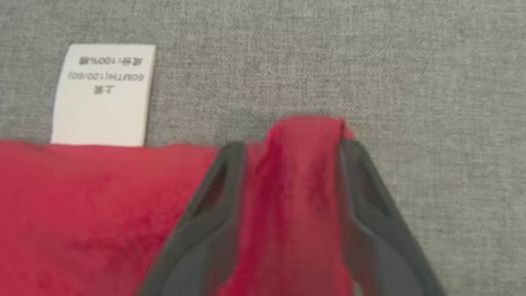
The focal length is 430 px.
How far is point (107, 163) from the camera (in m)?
0.112
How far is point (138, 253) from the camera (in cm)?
10.3
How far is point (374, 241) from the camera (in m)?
0.072
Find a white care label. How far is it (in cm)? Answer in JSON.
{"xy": [99, 115], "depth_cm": 12.0}
